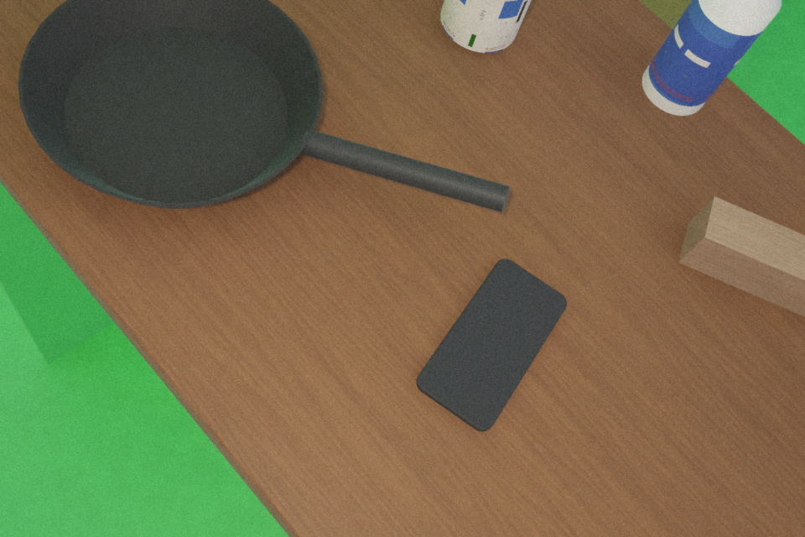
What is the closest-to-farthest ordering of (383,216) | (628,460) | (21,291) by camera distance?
(628,460), (383,216), (21,291)

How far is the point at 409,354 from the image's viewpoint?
660 millimetres

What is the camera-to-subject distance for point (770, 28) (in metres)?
2.27

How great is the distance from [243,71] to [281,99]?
4.4cm

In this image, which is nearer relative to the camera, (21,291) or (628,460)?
(628,460)

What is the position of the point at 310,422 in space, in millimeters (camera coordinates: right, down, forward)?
(-68, 115, 621)

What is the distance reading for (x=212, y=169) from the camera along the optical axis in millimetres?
698

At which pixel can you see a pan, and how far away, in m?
(193,103), 0.724 m

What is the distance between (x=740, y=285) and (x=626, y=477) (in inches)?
8.48

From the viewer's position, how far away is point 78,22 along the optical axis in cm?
70.8

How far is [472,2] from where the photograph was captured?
75.8 cm

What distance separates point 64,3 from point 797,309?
26.91 inches

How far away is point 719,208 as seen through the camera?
72.1 centimetres

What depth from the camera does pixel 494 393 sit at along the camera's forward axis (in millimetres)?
649

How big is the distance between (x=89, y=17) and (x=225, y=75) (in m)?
0.12

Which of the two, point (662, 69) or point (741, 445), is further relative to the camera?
point (662, 69)

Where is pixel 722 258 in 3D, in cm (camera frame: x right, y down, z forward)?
(27.6, -0.8, 72.0)

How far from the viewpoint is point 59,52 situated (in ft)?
2.29
